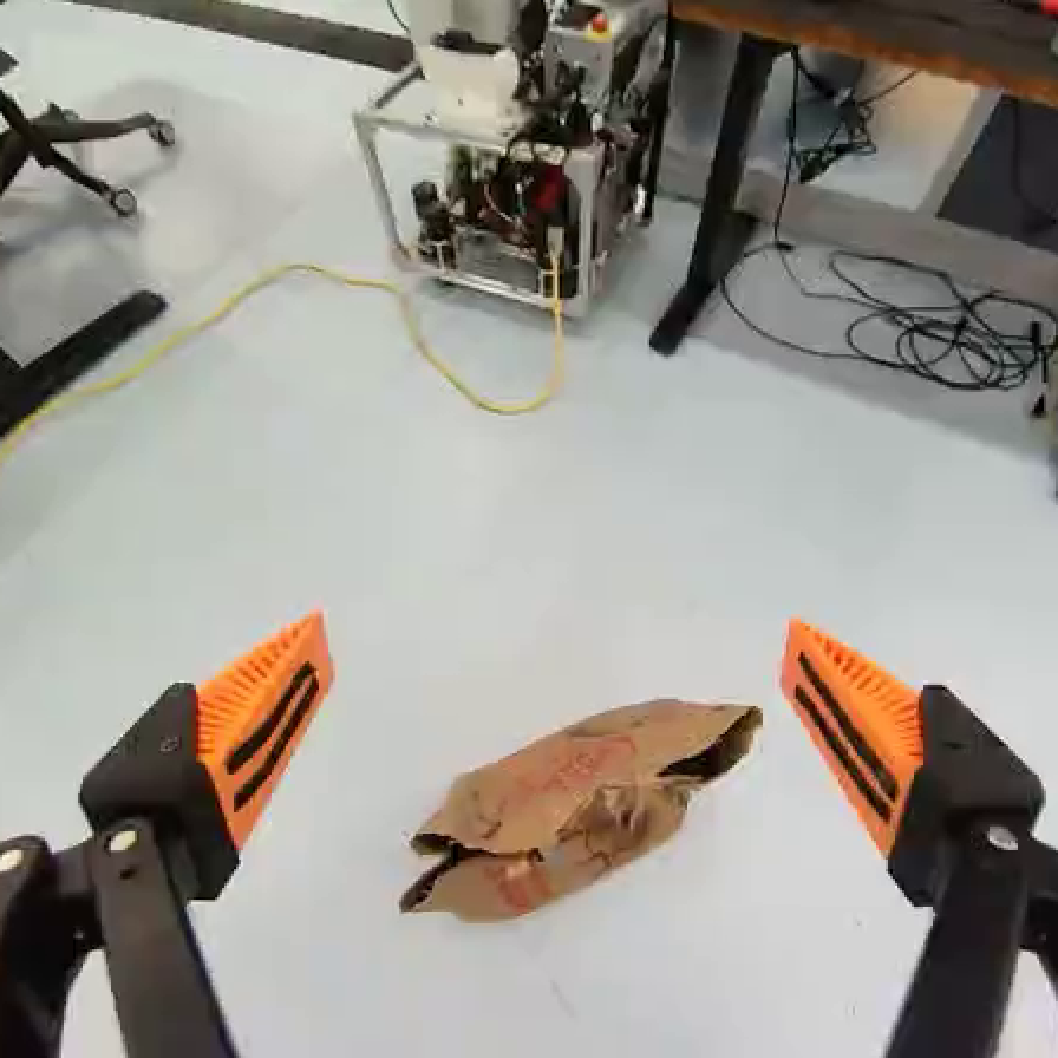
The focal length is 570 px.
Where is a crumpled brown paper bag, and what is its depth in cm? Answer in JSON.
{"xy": [584, 804], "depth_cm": 54.1}
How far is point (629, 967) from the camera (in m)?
0.71
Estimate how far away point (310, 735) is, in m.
0.85
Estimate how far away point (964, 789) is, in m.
0.11
